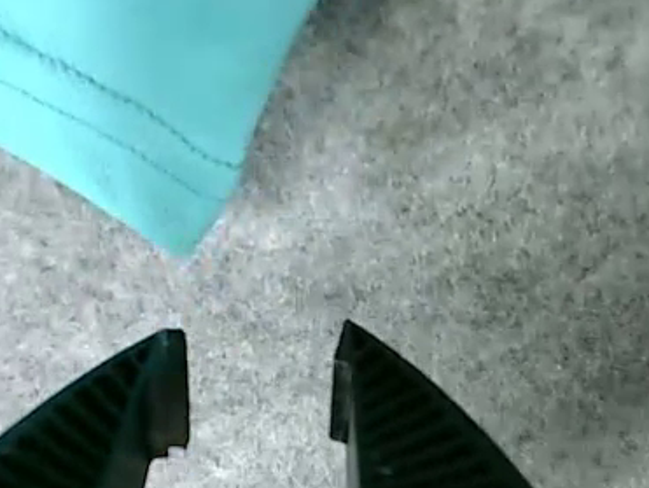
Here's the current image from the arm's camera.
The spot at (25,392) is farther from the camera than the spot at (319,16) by 2.4 centimeters.
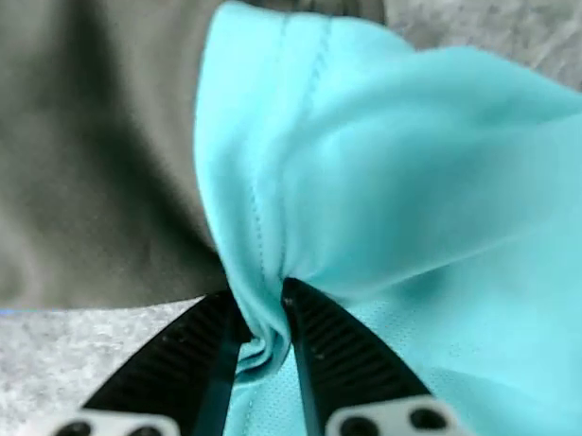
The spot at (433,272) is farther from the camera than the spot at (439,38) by 3.5 centimeters.
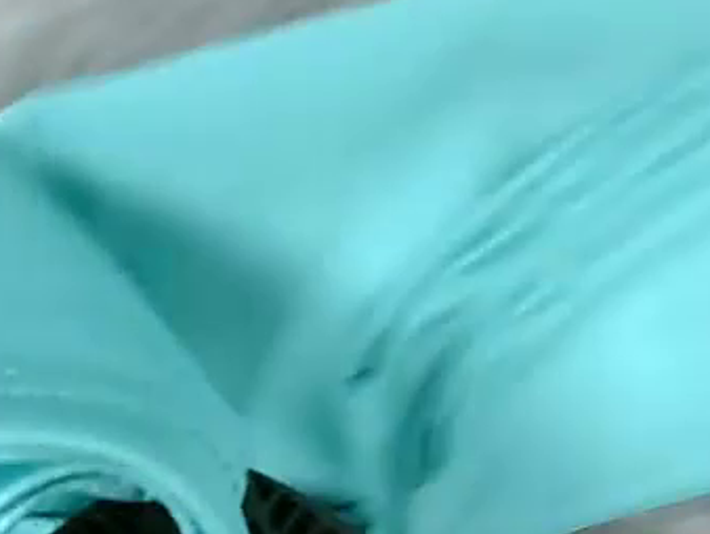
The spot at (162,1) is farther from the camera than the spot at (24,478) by 9.4 centimeters.
